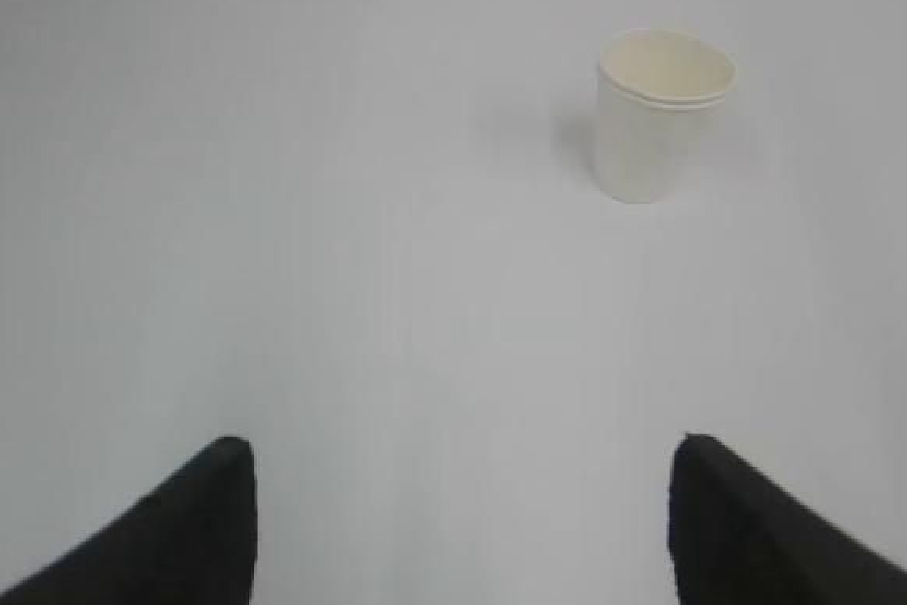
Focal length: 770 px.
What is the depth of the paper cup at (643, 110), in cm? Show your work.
Physical size ≈ 6.5 cm
Endpoints: (599, 85), (697, 140)
Apparent size = √((697 − 599)² + (140 − 85)²) = 112 px
Depth = focal length × physical size / apparent size = 770 × 6.5 / 112 = 44.7 cm
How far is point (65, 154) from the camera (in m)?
0.49
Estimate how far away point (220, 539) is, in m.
0.10
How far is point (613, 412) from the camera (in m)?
0.39
